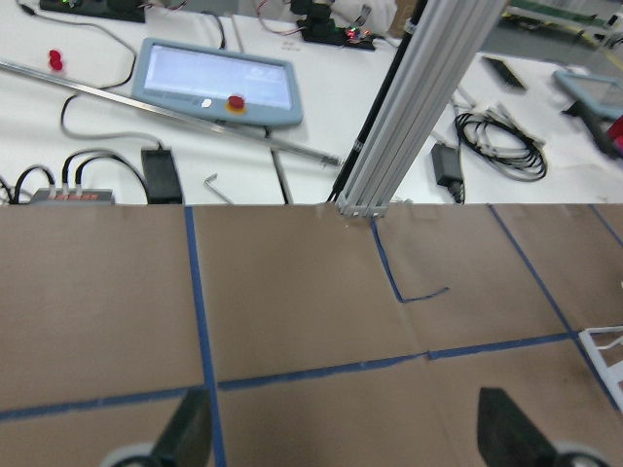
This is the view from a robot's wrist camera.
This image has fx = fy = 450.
Tell me how far into the scene the point at (143, 381) sits, measured from the camera.
42.6 centimeters
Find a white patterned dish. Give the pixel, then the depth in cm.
This photo doesn't show any white patterned dish.
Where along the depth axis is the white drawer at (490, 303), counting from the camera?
The camera can't see the white drawer from here.
Measure the straight-line distance from the point at (442, 197) to the point at (72, 288).
63.5 centimeters
What distance is the aluminium post at (409, 108) from the camera at?
49.0 centimeters
